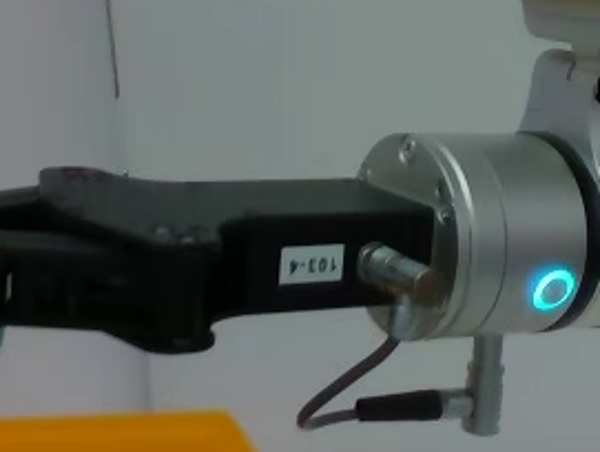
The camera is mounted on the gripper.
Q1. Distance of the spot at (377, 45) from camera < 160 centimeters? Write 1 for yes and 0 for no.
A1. 1

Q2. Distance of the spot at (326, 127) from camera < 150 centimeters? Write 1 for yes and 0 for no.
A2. 1

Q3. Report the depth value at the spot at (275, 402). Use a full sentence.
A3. Seen from the camera, the spot at (275, 402) lies at a depth of 88.6 centimeters.

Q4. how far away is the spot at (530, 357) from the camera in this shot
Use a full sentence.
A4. Along the camera's viewing axis, the spot at (530, 357) is 83.1 centimeters out.

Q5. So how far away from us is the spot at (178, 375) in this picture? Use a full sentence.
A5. In this image, the depth of the spot at (178, 375) is roughly 90.3 centimeters.

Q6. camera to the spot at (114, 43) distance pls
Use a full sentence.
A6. The z-distance from the camera to the spot at (114, 43) is 88.1 centimeters.

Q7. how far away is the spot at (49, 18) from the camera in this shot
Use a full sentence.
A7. The distance from the camera to the spot at (49, 18) is 81.0 centimeters.

